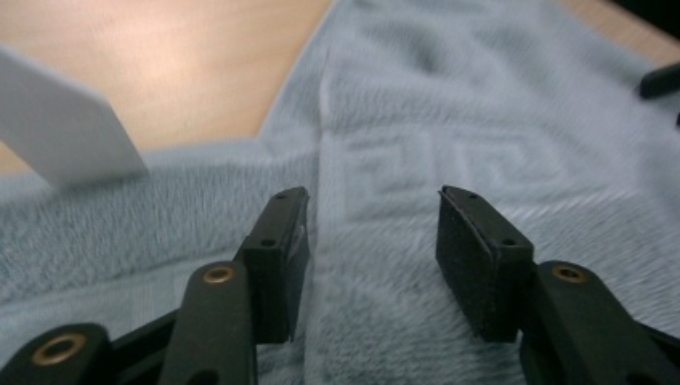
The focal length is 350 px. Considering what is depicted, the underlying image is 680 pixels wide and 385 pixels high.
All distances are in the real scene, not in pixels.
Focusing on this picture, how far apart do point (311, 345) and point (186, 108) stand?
0.477ft

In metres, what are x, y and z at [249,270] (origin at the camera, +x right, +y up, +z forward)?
(-0.019, -0.017, 0.074)

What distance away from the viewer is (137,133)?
173mm

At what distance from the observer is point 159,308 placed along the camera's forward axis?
0.12 metres

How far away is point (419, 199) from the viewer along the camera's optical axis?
0.18 m

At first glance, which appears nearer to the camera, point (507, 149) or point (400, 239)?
point (400, 239)

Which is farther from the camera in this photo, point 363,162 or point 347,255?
point 363,162

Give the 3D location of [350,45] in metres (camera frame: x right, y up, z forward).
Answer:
(0.007, 0.106, 0.251)

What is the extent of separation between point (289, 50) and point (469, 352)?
0.21 metres

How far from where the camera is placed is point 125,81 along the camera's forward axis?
191 millimetres

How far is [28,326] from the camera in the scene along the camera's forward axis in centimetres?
10.5

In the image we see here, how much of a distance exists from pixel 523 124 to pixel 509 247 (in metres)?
0.20

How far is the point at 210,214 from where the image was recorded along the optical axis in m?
0.16

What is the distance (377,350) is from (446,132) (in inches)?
5.72

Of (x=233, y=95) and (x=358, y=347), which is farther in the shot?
(x=233, y=95)

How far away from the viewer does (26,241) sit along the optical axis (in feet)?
0.41

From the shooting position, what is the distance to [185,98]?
19.4 cm

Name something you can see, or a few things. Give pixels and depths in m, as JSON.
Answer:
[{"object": "towel", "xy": [401, 151], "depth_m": 0.196}]
